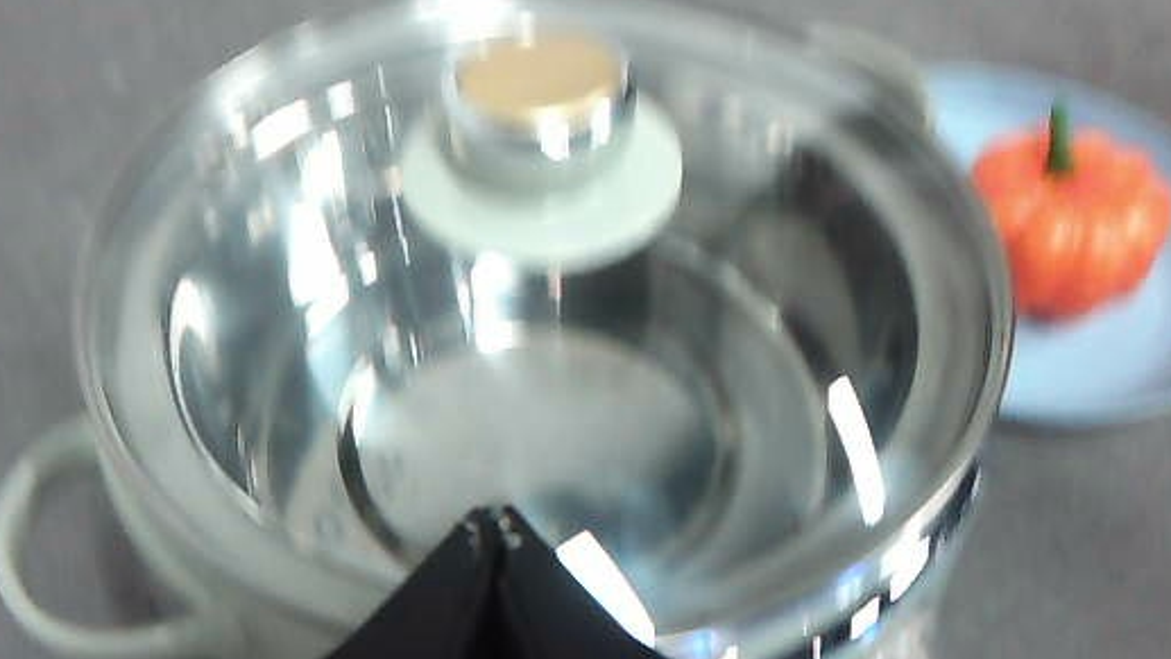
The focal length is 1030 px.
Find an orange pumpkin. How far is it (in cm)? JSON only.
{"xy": [1081, 209], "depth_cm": 38.2}
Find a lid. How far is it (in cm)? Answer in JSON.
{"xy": [472, 214], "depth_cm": 24.2}
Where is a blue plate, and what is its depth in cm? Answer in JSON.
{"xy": [1117, 365], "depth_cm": 39.8}
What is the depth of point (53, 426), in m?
0.414
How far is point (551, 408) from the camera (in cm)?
37.5
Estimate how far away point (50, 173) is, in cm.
50.8
